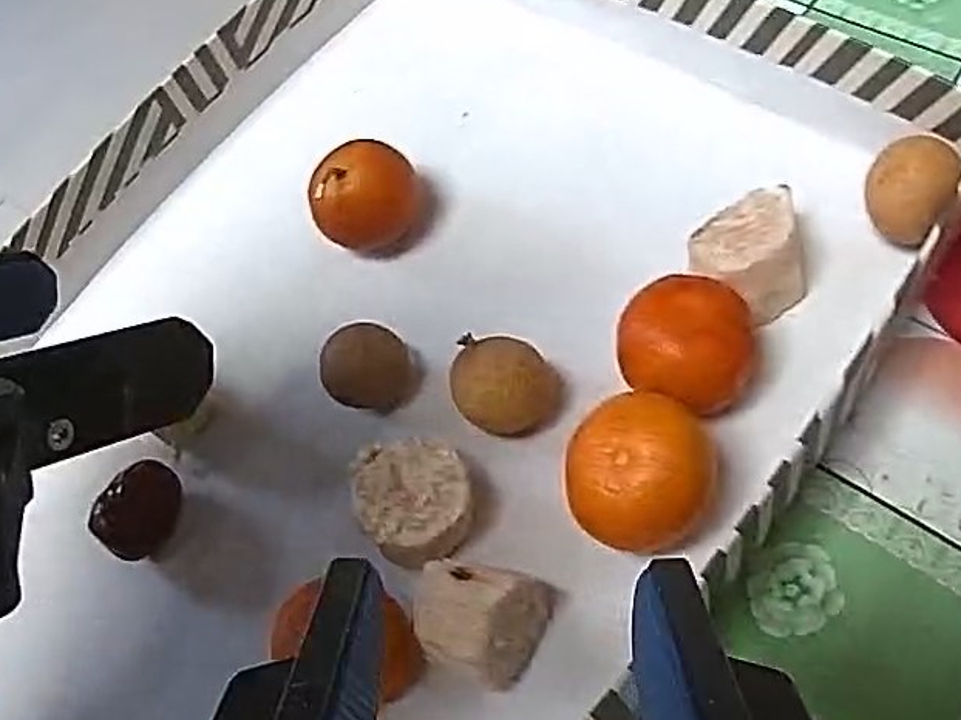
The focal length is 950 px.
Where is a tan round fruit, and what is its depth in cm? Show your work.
Pixel: (505, 391)
Edge pixels: (448, 386), (561, 386)
Size in the image = 561 − 448 = 113 px
True size ≈ 2.7 cm
Distance from the camera = focal length × true size / size in the image = 950 × 2.7 / 113 = 22.7 cm
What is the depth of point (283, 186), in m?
0.30
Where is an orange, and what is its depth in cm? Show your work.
Pixel: (643, 461)
Edge pixels: (564, 472), (714, 472)
Size in the image = 714 − 564 = 150 px
True size ≈ 3.1 cm
Distance from the camera = focal length × true size / size in the image = 950 × 3.1 / 150 = 19.6 cm
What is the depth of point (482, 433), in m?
0.23
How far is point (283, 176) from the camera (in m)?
0.30
